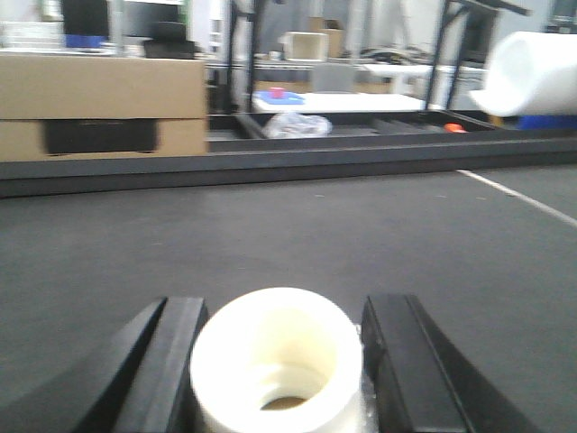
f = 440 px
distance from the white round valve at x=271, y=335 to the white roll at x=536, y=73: 1.596 m
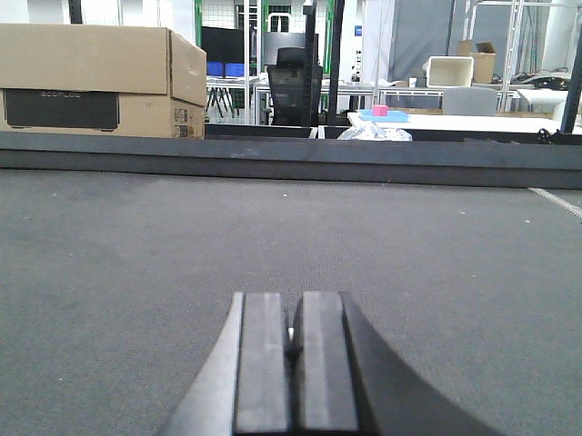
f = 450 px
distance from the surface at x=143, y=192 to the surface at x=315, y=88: 1.425 m
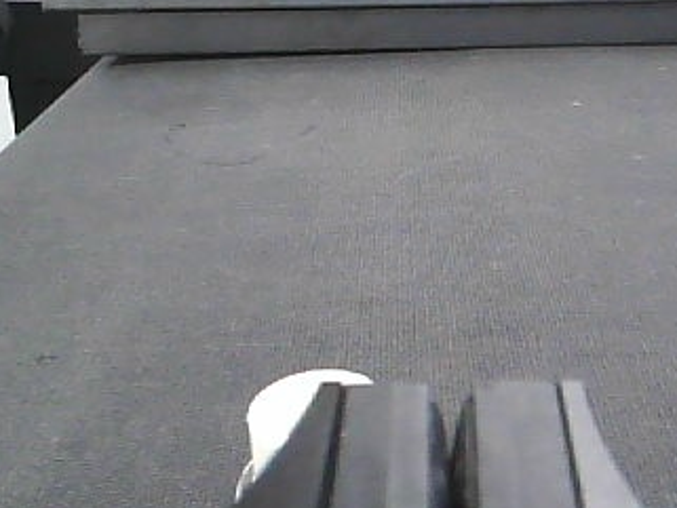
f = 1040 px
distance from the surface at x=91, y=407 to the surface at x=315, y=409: 0.341 m
